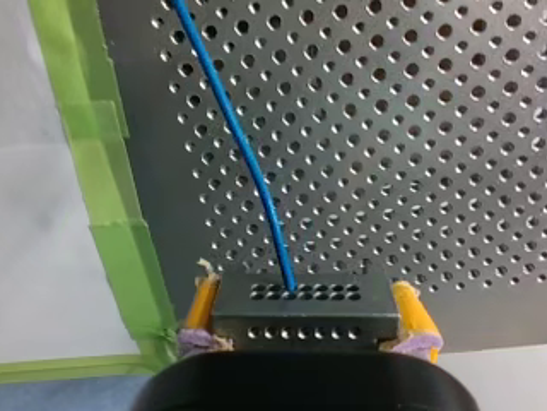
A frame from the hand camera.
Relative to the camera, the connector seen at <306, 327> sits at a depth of 10.3cm.
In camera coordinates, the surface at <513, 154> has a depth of 32.3cm.
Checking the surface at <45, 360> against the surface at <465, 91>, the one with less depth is the surface at <465, 91>.
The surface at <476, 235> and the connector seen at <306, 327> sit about 28.1cm from each other.
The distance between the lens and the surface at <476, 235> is 35.0cm.
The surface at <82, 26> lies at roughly 31.1cm from the camera.
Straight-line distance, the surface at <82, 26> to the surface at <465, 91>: 23.0cm.
